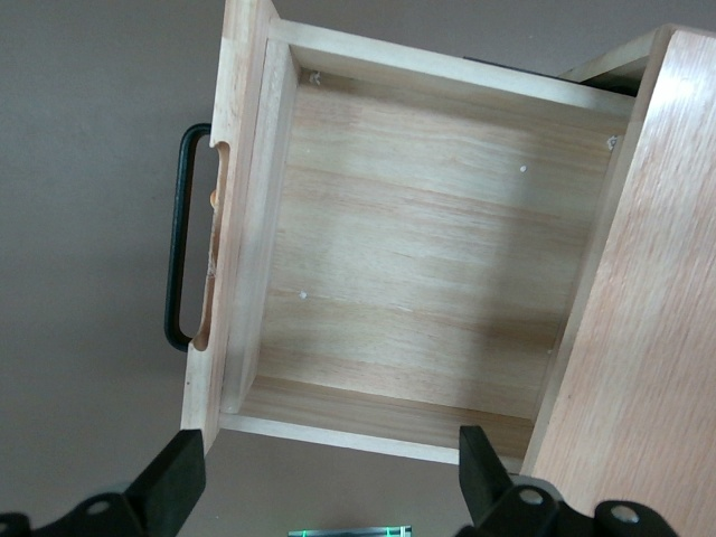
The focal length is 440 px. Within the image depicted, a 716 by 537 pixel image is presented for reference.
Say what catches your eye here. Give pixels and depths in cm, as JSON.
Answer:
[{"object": "handle", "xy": [179, 241], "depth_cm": 31.9}]

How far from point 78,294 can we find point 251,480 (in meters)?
0.367

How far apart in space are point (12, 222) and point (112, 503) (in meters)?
0.622

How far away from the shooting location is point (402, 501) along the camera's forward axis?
67.2 centimetres

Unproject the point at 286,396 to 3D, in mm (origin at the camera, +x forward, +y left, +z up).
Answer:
(366, 63, -103)

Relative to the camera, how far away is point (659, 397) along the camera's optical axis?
270 millimetres

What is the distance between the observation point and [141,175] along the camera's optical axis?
0.555 metres

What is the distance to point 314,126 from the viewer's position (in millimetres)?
345

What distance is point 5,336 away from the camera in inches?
23.60

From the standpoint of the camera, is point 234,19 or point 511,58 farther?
point 511,58

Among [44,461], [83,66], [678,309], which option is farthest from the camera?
[44,461]

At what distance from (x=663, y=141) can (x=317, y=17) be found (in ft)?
1.400

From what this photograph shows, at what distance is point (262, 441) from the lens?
64.3 cm

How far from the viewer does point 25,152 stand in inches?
21.48

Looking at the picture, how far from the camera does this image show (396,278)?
0.378m

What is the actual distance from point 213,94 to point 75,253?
281 mm

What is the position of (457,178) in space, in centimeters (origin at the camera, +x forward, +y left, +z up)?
(35.8, -7.9, 8.0)

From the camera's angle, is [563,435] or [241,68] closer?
[241,68]
